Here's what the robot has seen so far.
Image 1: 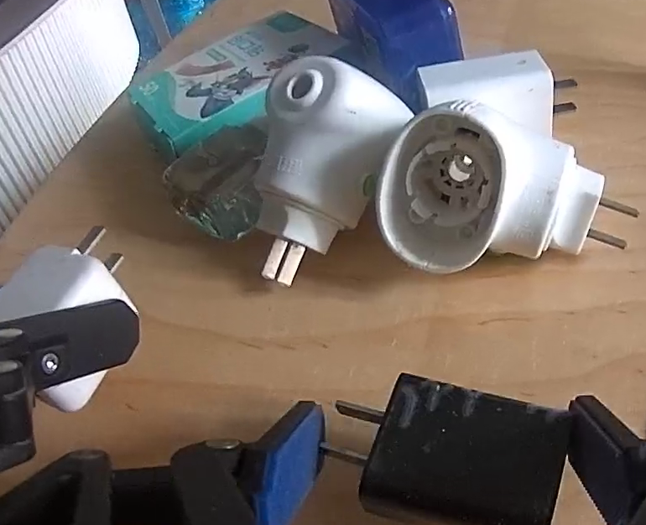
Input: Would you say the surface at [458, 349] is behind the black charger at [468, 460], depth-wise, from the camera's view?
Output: yep
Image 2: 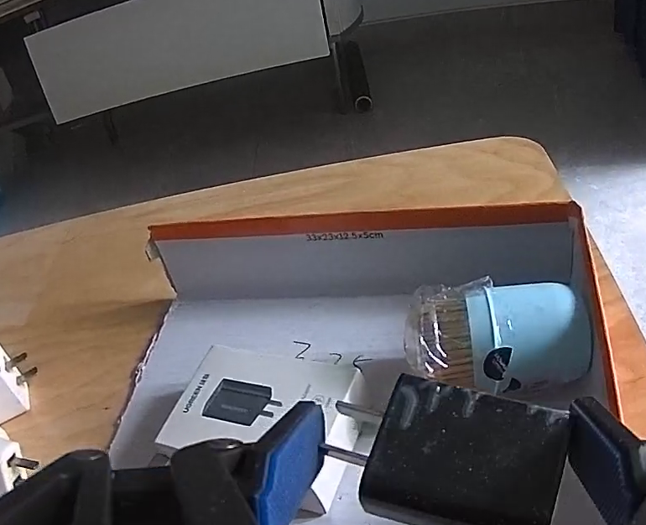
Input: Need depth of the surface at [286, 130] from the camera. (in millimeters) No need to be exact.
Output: approximately 1357 millimetres
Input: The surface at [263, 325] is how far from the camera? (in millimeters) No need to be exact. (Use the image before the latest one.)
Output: approximately 222 millimetres
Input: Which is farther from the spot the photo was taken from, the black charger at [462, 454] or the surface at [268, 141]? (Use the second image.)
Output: the surface at [268, 141]
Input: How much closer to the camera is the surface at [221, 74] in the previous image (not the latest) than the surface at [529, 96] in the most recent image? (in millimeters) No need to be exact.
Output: 975 millimetres
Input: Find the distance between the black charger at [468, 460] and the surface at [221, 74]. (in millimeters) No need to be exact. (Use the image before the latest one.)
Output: approximately 229 millimetres
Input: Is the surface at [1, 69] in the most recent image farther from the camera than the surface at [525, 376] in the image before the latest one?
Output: yep
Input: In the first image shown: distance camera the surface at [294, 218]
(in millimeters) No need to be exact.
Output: approximately 215 millimetres
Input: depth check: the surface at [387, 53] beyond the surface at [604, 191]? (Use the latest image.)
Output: yep
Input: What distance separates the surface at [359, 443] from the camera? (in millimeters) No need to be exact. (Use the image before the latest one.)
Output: approximately 182 millimetres
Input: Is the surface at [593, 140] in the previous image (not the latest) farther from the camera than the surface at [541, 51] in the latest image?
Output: nope
